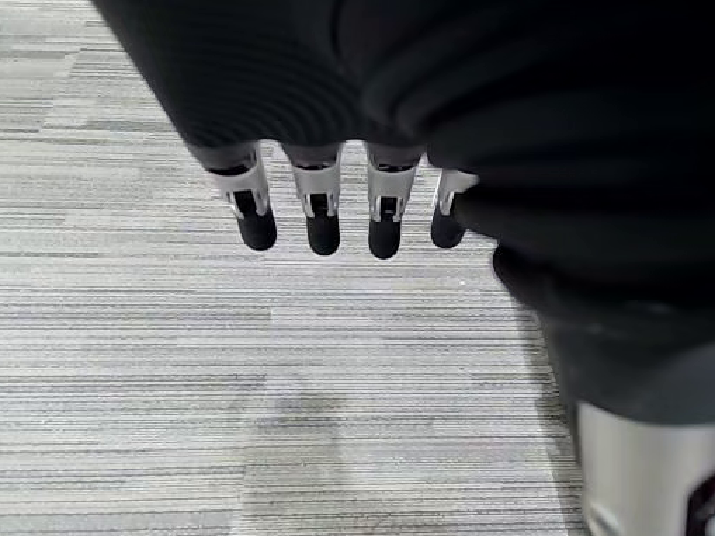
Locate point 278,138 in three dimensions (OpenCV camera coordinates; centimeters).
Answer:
(-1.5, -2.4, 8.4)

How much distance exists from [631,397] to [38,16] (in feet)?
4.808

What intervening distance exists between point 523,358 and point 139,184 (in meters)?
0.740

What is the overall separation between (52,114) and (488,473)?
1.047 meters

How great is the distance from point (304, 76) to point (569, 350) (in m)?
0.057

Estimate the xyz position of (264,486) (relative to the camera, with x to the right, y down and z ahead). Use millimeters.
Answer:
(-122, 287, 556)

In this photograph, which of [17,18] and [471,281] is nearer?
[471,281]

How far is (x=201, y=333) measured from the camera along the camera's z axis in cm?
67.4

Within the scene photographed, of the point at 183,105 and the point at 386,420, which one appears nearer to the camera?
the point at 183,105

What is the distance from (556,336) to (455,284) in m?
0.693

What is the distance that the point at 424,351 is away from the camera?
66.9 centimetres

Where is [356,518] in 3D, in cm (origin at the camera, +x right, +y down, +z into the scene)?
(-0.2, 32.4, 53.8)

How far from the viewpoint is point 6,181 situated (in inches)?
32.58

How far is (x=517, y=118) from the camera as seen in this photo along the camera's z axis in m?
0.050

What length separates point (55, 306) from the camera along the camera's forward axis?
2.264ft

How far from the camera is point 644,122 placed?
0.044 metres

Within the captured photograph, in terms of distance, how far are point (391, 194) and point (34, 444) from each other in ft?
2.183

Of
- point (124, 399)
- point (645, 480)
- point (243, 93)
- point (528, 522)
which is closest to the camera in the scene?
point (243, 93)

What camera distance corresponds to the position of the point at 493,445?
1.948ft

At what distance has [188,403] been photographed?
2.013 ft

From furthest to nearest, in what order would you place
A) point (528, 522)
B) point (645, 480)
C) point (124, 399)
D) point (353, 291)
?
1. point (353, 291)
2. point (124, 399)
3. point (528, 522)
4. point (645, 480)

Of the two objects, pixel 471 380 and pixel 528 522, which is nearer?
pixel 528 522

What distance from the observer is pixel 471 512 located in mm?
545
